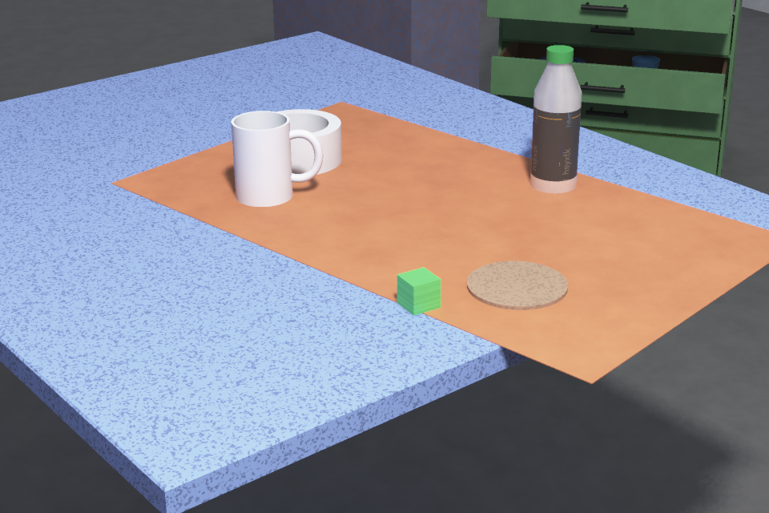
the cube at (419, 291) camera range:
1.24 metres
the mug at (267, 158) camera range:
1.46 metres
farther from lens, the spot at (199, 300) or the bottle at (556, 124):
The bottle at (556, 124)
